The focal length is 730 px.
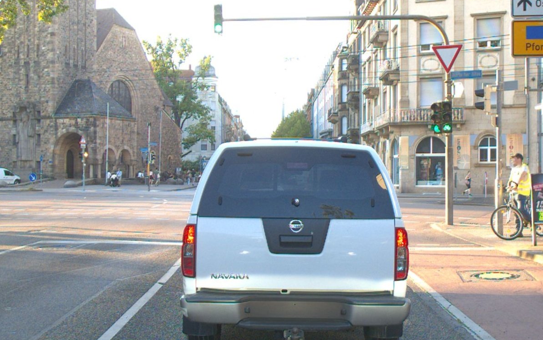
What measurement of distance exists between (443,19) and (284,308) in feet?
155

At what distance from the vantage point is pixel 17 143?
262ft

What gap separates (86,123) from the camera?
75465 mm

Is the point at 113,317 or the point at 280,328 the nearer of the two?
the point at 280,328

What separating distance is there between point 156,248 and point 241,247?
862cm

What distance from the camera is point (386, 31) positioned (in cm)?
5704

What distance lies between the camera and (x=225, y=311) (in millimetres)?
5402

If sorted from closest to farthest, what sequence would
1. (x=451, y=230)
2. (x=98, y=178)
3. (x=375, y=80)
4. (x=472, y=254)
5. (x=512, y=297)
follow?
(x=512, y=297)
(x=472, y=254)
(x=451, y=230)
(x=375, y=80)
(x=98, y=178)

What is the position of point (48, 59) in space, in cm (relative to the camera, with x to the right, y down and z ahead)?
(-2325, -1090, 7774)

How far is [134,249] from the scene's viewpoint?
13.5 metres

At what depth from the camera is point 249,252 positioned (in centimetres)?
547

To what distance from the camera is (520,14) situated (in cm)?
1303

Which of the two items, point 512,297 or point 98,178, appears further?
point 98,178

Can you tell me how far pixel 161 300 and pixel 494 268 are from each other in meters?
5.25

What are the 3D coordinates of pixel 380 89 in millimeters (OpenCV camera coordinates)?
(9166, -6410, 61198)

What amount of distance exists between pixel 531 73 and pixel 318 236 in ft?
150

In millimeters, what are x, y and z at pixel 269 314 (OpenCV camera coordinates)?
(-16, 1018, 5450)

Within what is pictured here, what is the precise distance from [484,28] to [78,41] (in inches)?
1884

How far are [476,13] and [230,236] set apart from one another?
154 feet

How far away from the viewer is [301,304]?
550 cm

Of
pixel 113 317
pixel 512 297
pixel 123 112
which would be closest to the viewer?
pixel 113 317

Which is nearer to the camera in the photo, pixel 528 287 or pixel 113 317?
pixel 113 317

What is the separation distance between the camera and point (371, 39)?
198 feet
